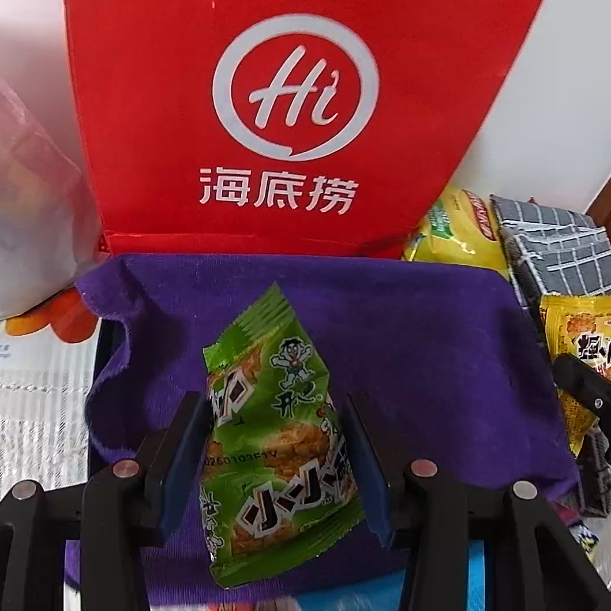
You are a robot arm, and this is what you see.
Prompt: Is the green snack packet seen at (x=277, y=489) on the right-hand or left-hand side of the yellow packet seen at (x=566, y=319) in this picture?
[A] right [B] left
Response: B

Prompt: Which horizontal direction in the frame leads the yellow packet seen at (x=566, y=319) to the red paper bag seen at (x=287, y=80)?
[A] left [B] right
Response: A

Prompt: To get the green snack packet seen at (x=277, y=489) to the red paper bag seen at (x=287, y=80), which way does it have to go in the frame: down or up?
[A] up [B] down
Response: A

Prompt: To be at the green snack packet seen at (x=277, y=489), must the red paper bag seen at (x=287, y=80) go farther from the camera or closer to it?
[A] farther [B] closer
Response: B

